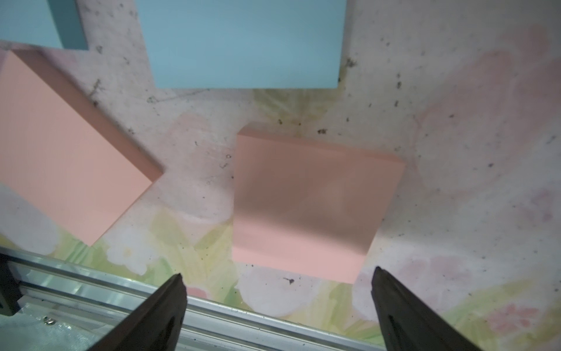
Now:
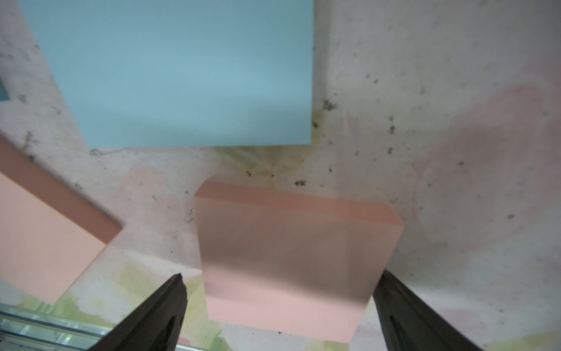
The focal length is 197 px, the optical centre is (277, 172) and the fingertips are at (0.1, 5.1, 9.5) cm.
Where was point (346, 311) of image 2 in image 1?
[350, 255]
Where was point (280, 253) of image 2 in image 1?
[302, 192]
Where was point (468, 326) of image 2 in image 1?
[456, 274]
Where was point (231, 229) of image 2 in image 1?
[264, 167]
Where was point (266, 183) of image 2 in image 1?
[293, 131]
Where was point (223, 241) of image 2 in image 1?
[256, 179]
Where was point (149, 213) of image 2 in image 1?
[189, 159]
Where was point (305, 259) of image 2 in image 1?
[322, 199]
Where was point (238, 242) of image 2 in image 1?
[268, 181]
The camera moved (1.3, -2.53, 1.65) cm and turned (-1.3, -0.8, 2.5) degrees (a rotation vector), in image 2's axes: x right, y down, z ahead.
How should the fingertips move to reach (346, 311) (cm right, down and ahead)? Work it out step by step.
Match in image 1: (350, 255)
Lens distortion: small
Without the rotation = (350, 255) rotated by (1.3, 0.8, -2.5) degrees = (356, 247)
Parallax in y = 247 − 311 = -64 px
Pixels from centre = 247 − 172 = 75 px
Depth = (focal length × move down − pixels from centre × move ahead) / parallax = (197 × (-2.53) − 75 × 1.65) / (-64) = (-498.41 − 123.75) / (-64) = -622.16 / (-64) = 9.7 cm
Right of the camera ≈ 3.4 cm
Down from the camera ≈ 6.4 cm
From the fingertips = (right, down, depth) − fingertips = (3.4, 6.4, 9.7) − (0.1, 5.1, 9.5) = (3.3, 1.3, 0.2) cm
Between the fingers? maybe
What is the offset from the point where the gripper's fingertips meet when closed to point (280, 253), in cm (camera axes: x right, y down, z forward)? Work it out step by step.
Match in image 1: (302, 192)
Lens distortion: small
Without the rotation = (302, 192) rotated by (1.3, 0.8, -2.5) degrees = (305, 186)
Parallax in y = 186 − 253 = -67 px
Pixels from centre = 186 − 172 = 14 px
Depth = (focal length × move down − pixels from centre × move ahead) / parallax = (197 × (-2.53) − 14 × 1.65) / (-67) = (-498.41 − 23.1) / (-67) = -521.51 / (-67) = 7.8 cm
Right of the camera ≈ 0.1 cm
Down from the camera ≈ 3.0 cm
From the fingertips = (right, down, depth) − fingertips = (0.1, 3.0, 7.8) − (0.1, 5.1, 9.5) = (0.0, -2.1, -1.7) cm
Between the fingers? no
